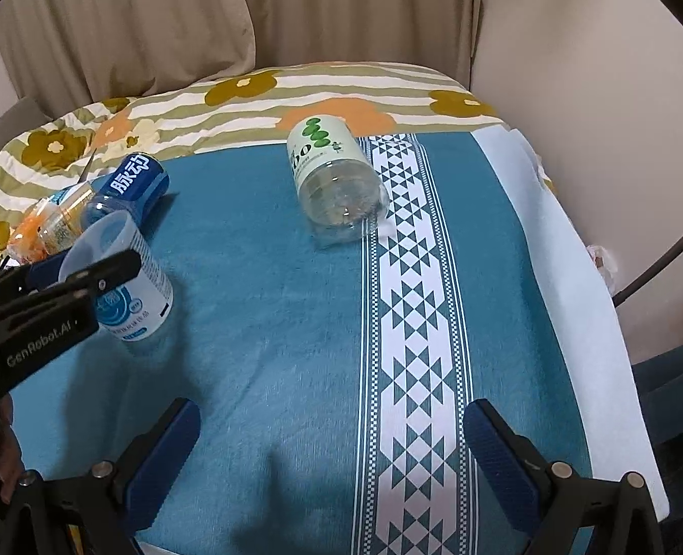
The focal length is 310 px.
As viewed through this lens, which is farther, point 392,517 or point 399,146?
point 399,146

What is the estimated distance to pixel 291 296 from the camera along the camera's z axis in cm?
21.6

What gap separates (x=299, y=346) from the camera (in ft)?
0.635

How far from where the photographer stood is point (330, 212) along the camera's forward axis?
226 millimetres

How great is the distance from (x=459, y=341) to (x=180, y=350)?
0.622ft

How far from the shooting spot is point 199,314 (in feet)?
0.686

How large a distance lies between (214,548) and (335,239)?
0.229 m

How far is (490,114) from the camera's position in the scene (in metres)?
0.730

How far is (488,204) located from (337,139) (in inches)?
5.93

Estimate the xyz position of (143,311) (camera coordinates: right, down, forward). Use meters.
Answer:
(-0.127, 0.019, 0.171)

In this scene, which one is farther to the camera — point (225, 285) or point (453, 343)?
point (225, 285)

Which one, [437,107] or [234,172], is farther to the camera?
[437,107]

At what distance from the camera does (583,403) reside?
0.389 ft

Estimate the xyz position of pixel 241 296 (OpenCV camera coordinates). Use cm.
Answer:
(-7.2, 1.3, 21.7)

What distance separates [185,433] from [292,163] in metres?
0.212

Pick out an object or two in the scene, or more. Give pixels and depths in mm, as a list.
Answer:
- teal cloth (278, 323): 204 mm

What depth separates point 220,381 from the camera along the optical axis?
0.180 metres

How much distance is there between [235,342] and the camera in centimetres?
19.6
